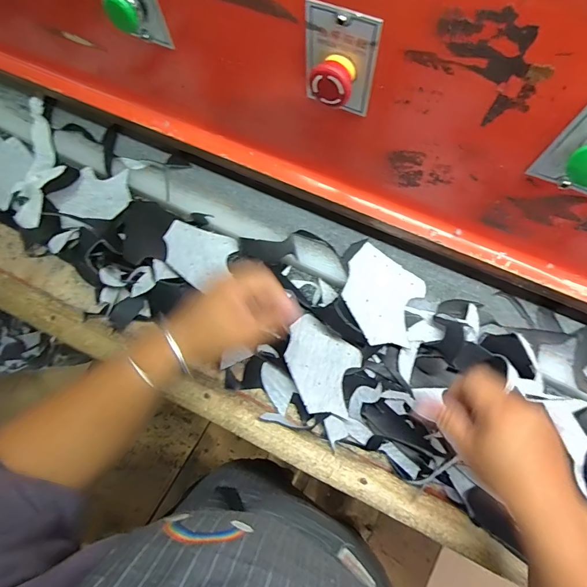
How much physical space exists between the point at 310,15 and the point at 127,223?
38.4cm

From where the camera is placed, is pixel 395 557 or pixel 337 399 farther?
pixel 395 557

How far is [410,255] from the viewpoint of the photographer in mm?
500

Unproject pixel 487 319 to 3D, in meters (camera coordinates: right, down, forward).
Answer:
(0.247, 0.033, 0.468)

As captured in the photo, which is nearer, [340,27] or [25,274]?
[340,27]

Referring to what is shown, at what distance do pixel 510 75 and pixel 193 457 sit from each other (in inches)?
51.57

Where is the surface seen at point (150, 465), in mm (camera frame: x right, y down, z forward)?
(-469, 564, 1208)

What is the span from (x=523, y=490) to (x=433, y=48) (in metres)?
0.332

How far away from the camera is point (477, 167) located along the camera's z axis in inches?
13.70

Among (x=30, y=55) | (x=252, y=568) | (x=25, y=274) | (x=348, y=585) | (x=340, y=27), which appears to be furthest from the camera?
(x=30, y=55)

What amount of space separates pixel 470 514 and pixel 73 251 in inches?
23.50

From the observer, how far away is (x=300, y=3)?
28.1 centimetres

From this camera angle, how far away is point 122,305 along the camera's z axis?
1.615 ft

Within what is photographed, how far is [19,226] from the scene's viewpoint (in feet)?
1.685

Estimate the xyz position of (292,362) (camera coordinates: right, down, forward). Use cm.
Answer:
(-0.2, 8.5, 45.5)

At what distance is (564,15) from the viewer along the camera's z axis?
21.5cm

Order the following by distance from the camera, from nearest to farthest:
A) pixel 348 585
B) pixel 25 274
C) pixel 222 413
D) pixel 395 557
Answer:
pixel 348 585 < pixel 222 413 < pixel 25 274 < pixel 395 557

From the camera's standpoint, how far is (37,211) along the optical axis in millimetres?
507

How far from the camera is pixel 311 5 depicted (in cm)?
27.6

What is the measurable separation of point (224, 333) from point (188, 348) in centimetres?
3.6

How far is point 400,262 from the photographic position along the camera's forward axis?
0.497 m

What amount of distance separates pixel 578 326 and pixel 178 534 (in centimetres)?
50.0

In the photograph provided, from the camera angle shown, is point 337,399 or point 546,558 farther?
point 337,399
